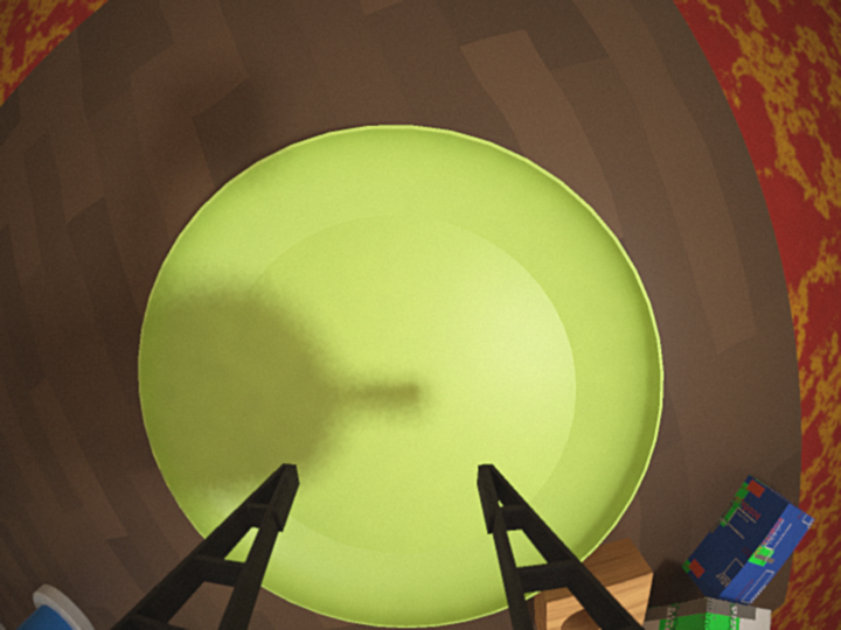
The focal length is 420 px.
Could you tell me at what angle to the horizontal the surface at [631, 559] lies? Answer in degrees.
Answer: 90
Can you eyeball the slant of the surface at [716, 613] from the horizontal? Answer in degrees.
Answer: 50
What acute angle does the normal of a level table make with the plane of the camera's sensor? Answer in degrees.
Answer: 83
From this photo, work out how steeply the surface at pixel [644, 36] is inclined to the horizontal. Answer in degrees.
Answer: 0
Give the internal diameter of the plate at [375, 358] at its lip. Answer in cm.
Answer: 26.9
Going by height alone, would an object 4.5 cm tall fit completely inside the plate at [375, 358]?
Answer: No.
